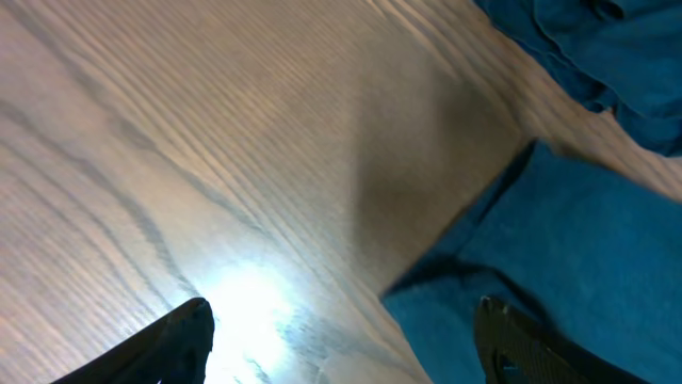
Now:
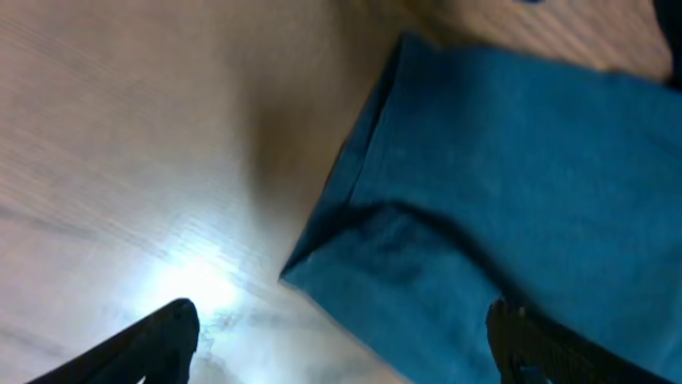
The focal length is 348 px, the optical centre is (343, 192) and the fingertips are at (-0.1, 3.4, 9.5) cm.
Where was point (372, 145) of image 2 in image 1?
[487, 218]
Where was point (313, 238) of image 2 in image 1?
[418, 274]
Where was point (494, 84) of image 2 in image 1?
[609, 202]
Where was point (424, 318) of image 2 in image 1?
out of view
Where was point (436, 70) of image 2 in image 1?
[558, 176]
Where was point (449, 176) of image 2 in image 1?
[547, 265]
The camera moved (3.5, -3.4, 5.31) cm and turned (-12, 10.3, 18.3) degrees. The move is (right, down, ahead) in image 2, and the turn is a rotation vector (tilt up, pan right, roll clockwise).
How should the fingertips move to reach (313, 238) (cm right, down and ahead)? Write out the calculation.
In image 1: (418, 274)
Lens distortion: small
With the camera's turn undone = (418, 274) rotated by (12, -10.3, -18.3) degrees = (364, 183)
Parallax in y = 183 − 238 = -55 px
Pixels from centre = 183 − 192 = -9 px
Depth = (focal length × move down − pixels from centre × move ahead) ÷ parallax = (348 × (-3.4) − (-9) × 5.31) ÷ (-55) = (-1183.2 − (-47.79)) ÷ (-55) = -1135.41 ÷ (-55) = 20.6 cm
Right of the camera = (x − centre x) × depth ÷ focal length = (313 − 343) × 20.6 ÷ 348 = -1.8 cm
Down from the camera = (y − centre y) × depth ÷ focal length = (238 − 192) × 20.6 ÷ 348 = 2.7 cm
Offset = (right, down, depth) − fingertips = (-1.8, 2.7, 20.6) − (-0.1, 3.4, 9.5) = (-1.7, -0.7, 11.1) cm
Would closing now pinch that exact spot? no
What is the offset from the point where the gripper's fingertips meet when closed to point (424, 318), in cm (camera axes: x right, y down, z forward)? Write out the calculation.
In image 1: out of view, so can't triangulate
Estimated depth ≈ 23.0 cm
Right of the camera = (x − centre x) × depth ÷ focal length = (424 − 343) × 23.0 ÷ 348 = 5.4 cm
Down from the camera = (y − centre y) × depth ÷ focal length = (318 − 192) × 23.0 ÷ 348 = 8.3 cm
Offset = (right, down, depth) − fingertips = (5.4, 8.3, 23.0) − (-0.1, 3.4, 9.5) = (5.5, 4.9, 13.5) cm
Would closing now pinch that exact spot? no
